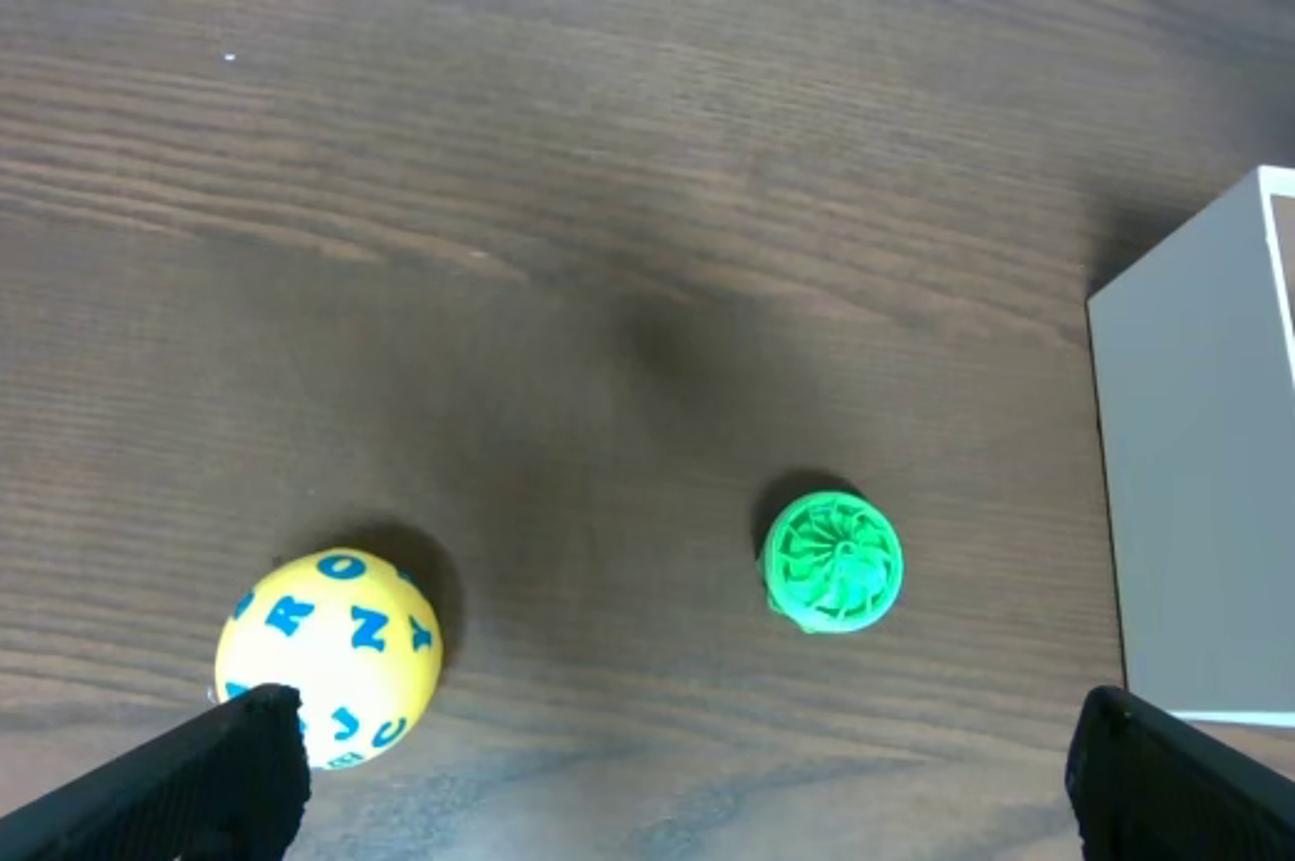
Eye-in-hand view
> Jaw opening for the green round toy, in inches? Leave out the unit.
2.0
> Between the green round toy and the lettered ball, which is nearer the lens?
lettered ball
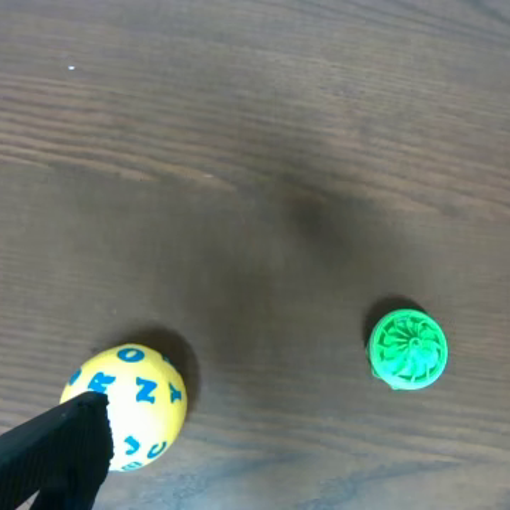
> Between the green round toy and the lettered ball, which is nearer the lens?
lettered ball
